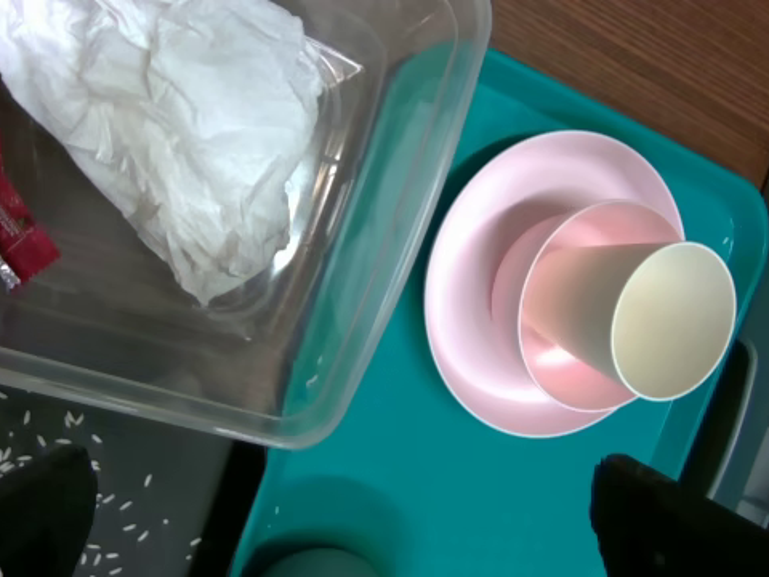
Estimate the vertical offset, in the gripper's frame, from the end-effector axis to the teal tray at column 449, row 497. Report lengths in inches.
down by 8
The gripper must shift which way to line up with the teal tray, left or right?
right
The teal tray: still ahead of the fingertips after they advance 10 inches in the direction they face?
No
